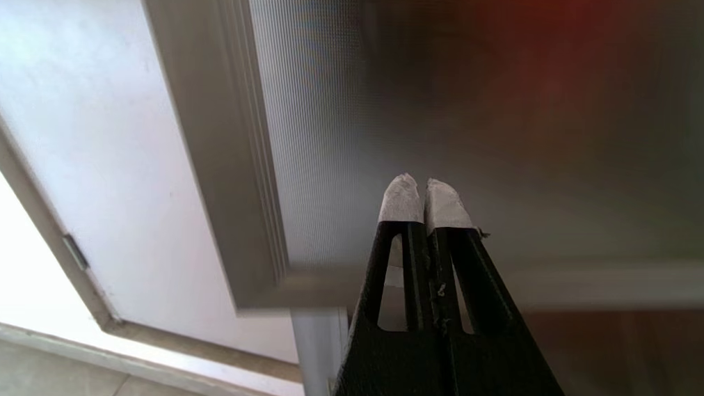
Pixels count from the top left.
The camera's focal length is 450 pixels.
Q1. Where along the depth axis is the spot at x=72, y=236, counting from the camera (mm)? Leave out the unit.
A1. 1004

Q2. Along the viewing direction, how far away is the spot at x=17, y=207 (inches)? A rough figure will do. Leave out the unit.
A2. 37

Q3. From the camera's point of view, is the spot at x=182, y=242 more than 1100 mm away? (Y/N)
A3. N

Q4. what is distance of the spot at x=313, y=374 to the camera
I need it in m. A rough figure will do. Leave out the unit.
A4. 0.60

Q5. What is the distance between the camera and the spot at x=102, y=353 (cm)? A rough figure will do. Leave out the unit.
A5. 124

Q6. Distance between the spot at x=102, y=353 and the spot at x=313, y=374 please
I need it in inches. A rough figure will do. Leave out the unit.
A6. 36

